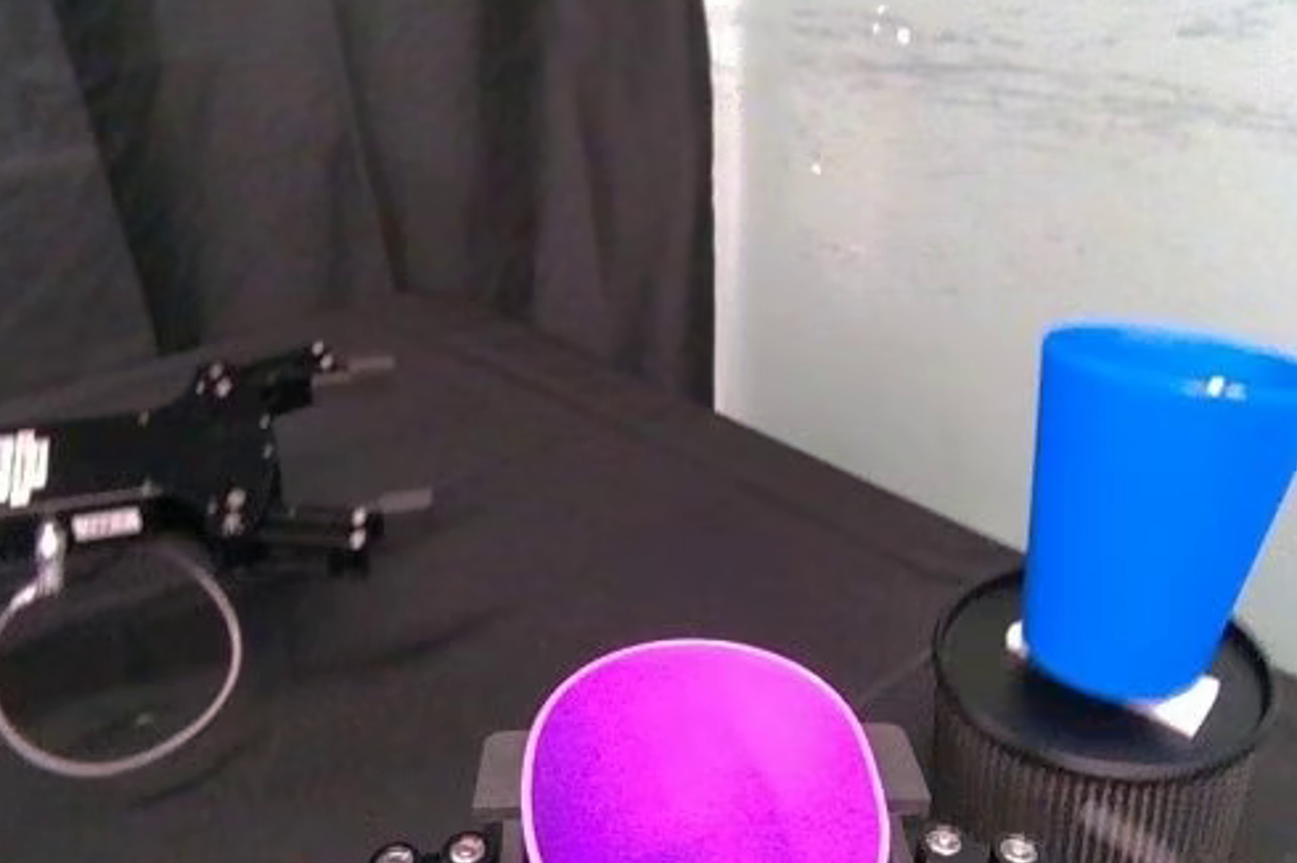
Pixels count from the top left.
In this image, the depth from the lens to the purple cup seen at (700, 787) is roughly 7 in.
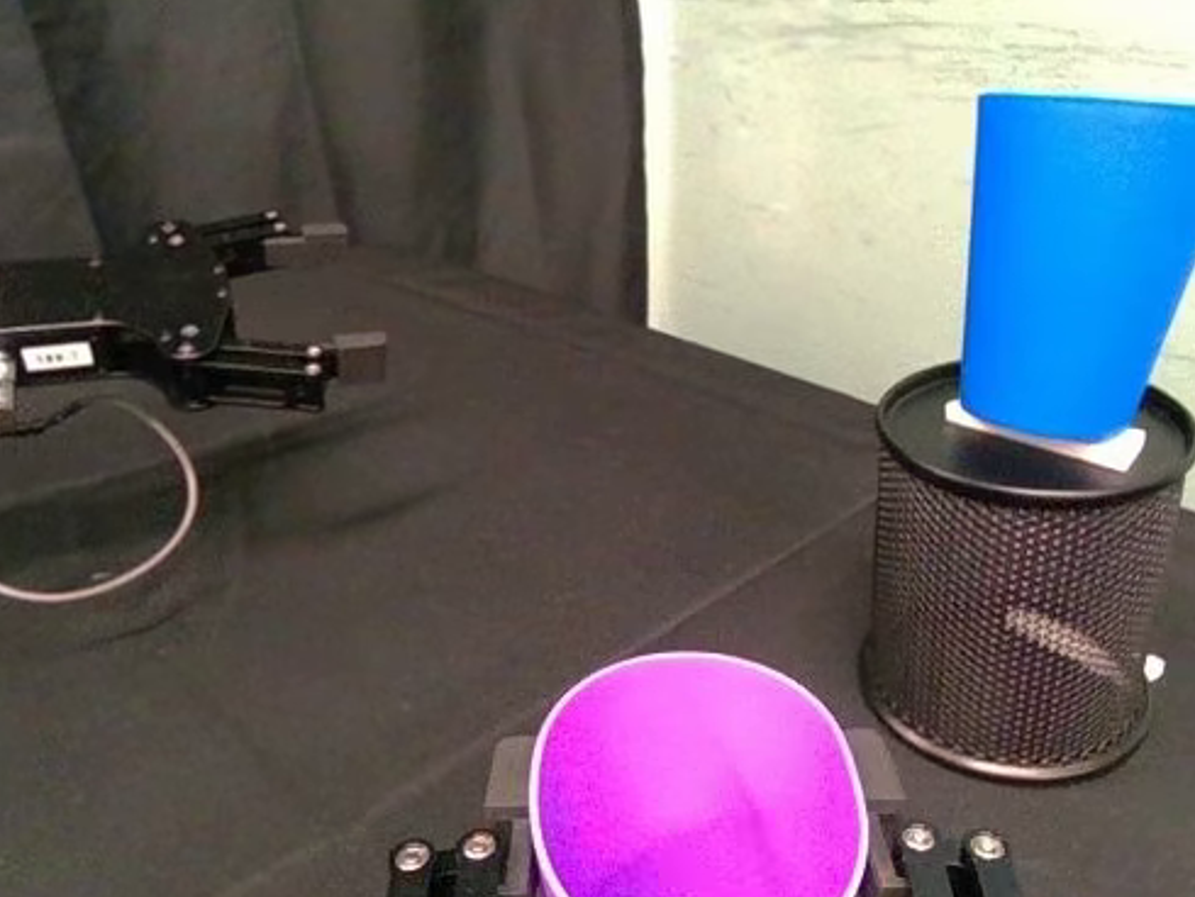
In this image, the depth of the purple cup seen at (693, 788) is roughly 7 in.
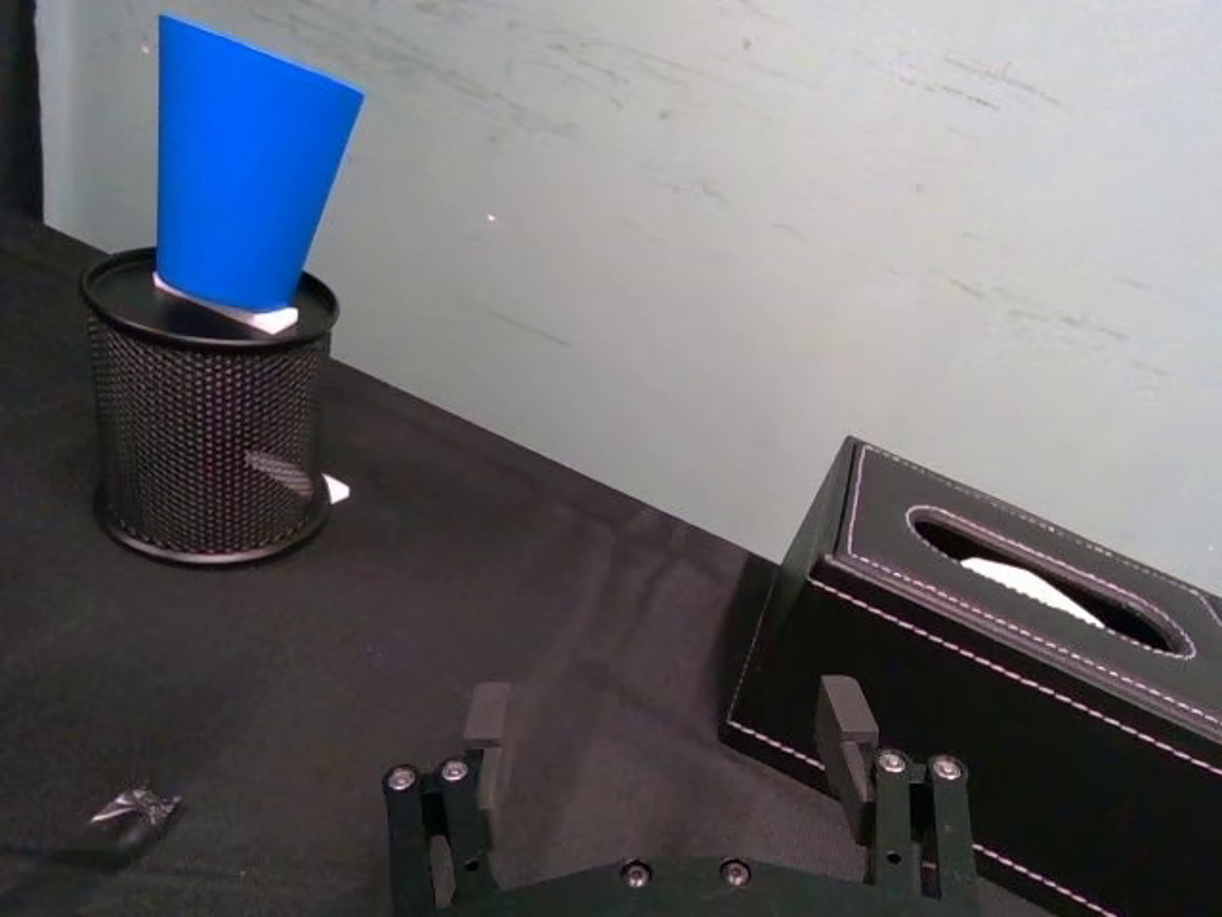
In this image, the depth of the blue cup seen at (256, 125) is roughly 9 in.
